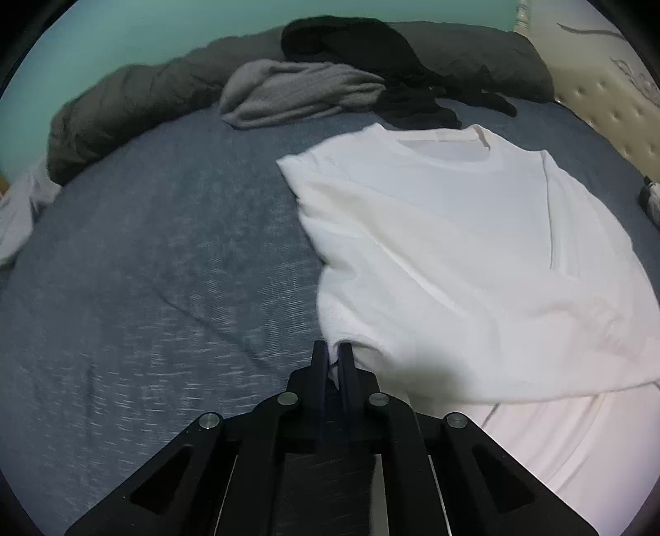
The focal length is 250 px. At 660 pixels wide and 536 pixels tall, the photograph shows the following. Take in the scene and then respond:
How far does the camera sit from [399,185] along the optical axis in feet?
0.685

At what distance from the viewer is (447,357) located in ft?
0.410

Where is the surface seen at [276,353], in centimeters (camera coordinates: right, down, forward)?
(-2.9, 3.8, 13.2)

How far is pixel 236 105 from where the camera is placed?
31.5 centimetres

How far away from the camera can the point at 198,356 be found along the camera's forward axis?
0.131 m

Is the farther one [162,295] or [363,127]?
[363,127]

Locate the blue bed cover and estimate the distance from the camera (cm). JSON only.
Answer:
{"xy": [144, 268], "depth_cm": 17.6}

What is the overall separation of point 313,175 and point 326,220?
1.98 inches

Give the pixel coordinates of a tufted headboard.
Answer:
(611,111)

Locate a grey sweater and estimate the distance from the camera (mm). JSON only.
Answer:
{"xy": [297, 91], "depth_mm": 318}

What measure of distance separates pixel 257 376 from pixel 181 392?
50 millimetres

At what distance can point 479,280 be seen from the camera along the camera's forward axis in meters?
0.152

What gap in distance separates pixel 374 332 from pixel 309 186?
0.427 feet

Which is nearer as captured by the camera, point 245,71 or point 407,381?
point 407,381

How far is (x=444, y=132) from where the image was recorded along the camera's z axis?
275 millimetres

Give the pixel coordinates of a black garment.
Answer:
(363, 45)

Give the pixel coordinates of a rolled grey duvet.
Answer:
[124, 99]

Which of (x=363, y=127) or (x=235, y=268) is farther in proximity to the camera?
(x=363, y=127)

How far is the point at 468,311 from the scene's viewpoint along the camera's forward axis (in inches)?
5.52

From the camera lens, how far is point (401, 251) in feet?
0.541

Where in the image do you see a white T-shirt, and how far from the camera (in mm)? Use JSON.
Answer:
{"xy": [454, 248], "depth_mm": 165}

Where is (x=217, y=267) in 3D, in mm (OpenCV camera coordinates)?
(-81, -10, 170)

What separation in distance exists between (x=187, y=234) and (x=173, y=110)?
1.552ft
